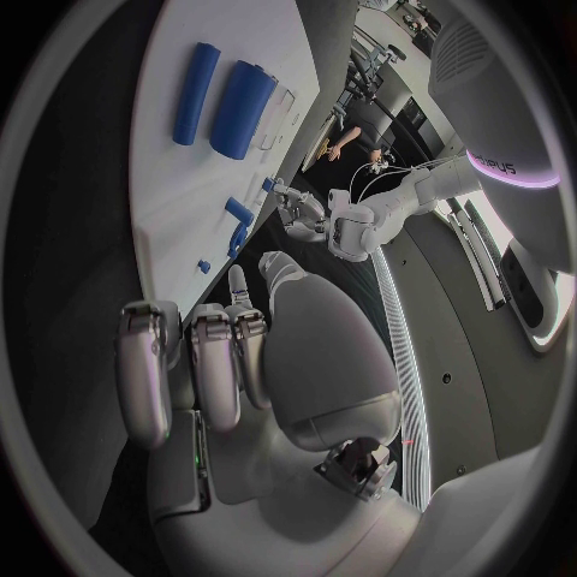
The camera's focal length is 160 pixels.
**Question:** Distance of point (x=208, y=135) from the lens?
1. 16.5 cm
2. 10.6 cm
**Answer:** 2. 10.6 cm

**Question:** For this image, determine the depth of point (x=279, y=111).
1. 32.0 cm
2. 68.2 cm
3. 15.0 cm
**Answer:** 3. 15.0 cm

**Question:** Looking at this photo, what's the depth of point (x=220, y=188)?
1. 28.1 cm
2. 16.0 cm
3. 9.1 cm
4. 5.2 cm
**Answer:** 2. 16.0 cm

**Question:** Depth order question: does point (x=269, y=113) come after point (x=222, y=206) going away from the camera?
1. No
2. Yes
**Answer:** 1. No

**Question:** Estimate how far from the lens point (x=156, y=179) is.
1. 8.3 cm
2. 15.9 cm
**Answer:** 1. 8.3 cm

